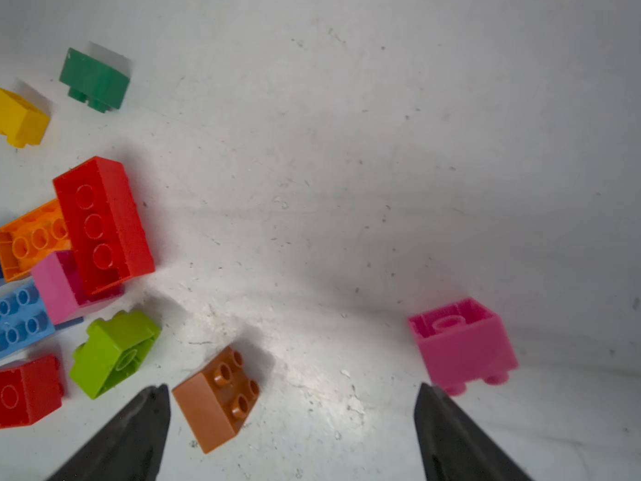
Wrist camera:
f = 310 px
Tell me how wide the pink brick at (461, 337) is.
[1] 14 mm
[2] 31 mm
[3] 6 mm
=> 2
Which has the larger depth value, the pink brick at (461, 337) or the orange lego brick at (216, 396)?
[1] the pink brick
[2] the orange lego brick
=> 2
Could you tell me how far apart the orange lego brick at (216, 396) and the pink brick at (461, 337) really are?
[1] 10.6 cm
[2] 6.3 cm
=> 1
